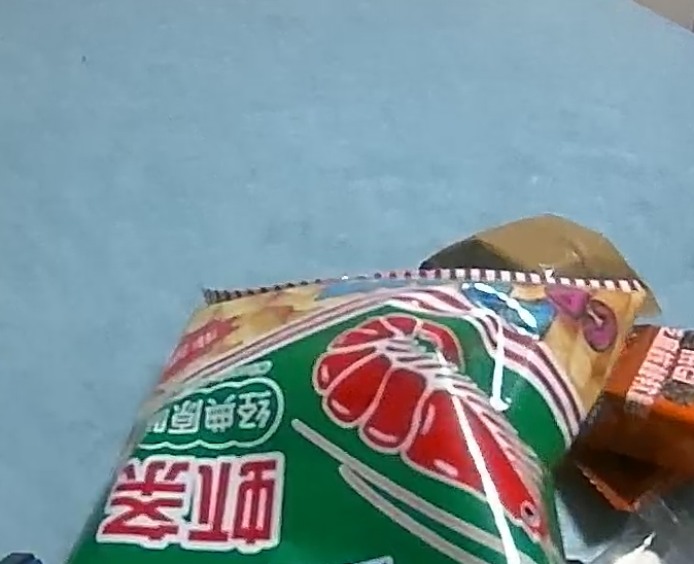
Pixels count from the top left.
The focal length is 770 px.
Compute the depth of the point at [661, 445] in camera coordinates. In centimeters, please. 19.3 cm
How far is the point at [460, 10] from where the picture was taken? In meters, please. 0.520 m
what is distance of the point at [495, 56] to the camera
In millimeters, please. 459 mm
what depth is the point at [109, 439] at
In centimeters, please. 20.5 cm
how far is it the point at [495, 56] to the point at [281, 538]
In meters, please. 0.406 m
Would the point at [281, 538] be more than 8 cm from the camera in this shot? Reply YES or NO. YES
